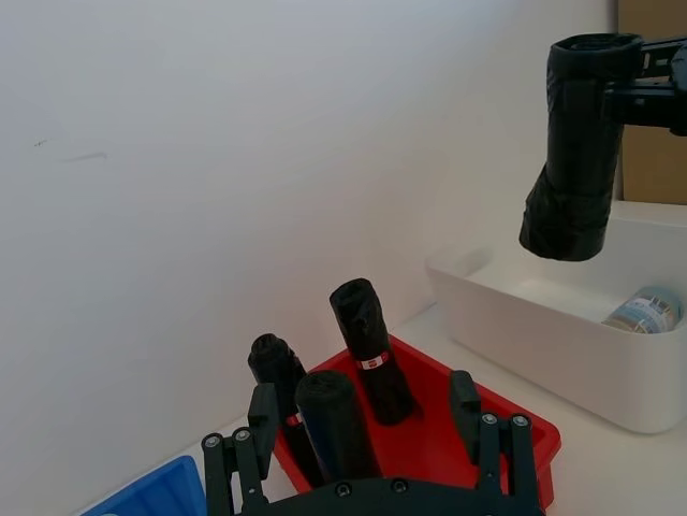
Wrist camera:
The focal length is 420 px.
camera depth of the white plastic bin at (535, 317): 392 millimetres
